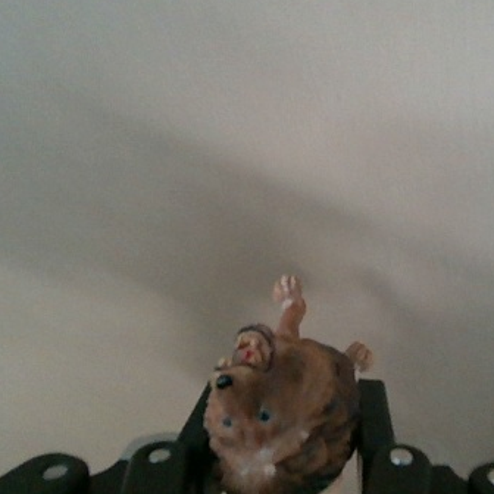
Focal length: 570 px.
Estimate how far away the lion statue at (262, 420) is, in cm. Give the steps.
True size ≈ 3.3 cm
Opposite edges: (206, 409), (353, 439)
Apparent size = √((353 - 206)² + (439 - 409)²) = 150 px
Distance = focal length × true size / apparent size = 570 × 3.3 / 150 = 12.5 cm
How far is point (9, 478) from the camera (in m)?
0.108
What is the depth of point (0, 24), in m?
0.196
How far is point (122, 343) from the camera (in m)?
0.234
